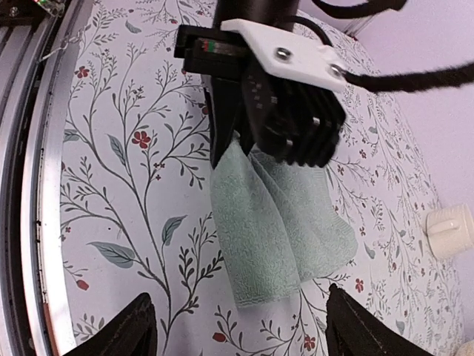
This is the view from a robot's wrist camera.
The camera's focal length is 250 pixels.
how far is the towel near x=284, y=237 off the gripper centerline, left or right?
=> 2.9 cm to the right.
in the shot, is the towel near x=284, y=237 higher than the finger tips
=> Yes.
